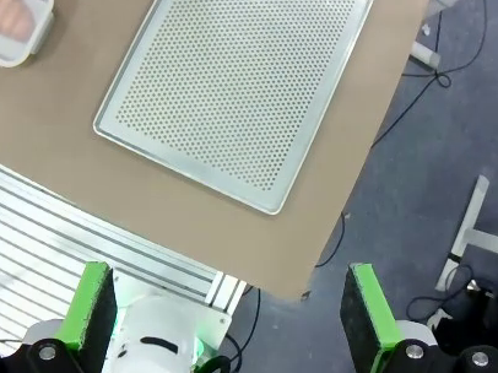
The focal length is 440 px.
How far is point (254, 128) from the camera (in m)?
0.67
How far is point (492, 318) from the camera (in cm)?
151.9
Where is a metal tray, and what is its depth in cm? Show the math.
Pixel: (226, 80)
Edge pixels: (147, 15), (327, 101)
Size in pixels = sqrt((327 - 147)^2 + (101 - 15)^2) = 199 px
True size ≈ 30.6 cm
Depth = focal length * true size / size in pixels = 440 * 30.6 / 199 = 67.7 cm
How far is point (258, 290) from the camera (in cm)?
158.2
